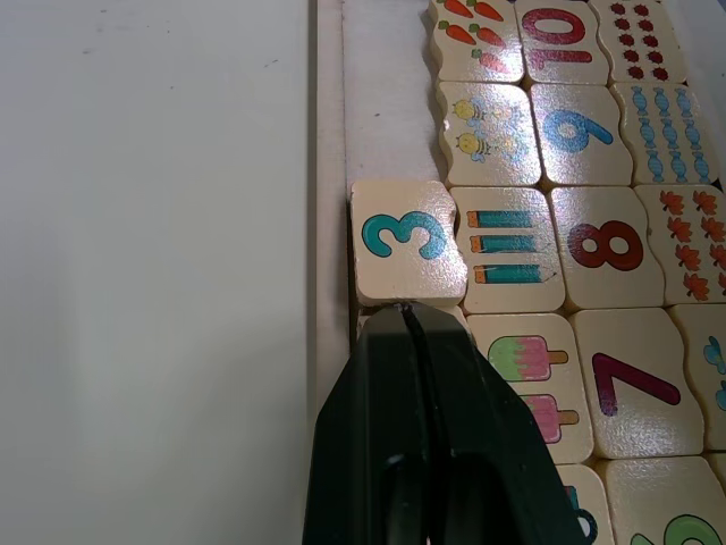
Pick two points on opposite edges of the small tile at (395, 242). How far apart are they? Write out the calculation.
Physical span ≈ 2.6 cm
Edge pixels: (353, 242), (455, 242)
Span in the image = 455 − 353 = 102 px
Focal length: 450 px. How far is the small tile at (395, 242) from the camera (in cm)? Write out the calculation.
Depth = focal length × physical span ÷ span in the image = 450 × 2.6 ÷ 102 = 11.5 cm
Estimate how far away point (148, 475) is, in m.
0.098
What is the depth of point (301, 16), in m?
0.146
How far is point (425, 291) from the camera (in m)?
0.108
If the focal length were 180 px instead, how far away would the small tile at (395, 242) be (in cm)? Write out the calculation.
Depth = focal length × physical span ÷ span in the image = 180 × 2.6 ÷ 102 = 4.6 cm
